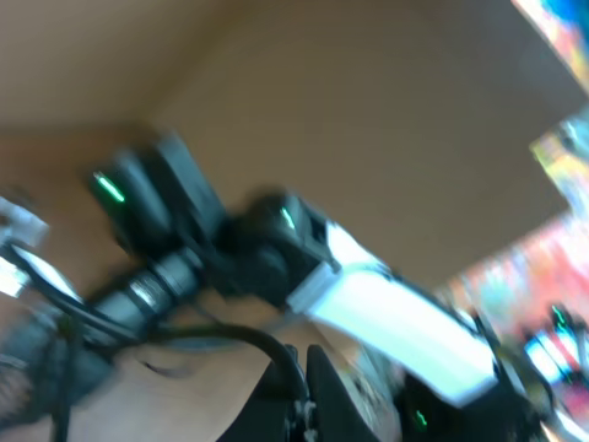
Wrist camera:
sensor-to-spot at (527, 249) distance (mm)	2254
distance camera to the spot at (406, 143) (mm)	852
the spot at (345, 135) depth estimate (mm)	884
